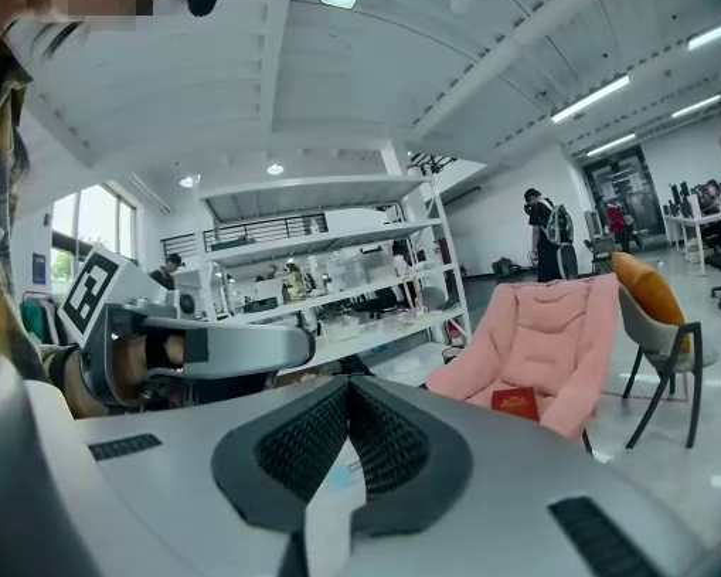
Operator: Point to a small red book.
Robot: [513, 400]
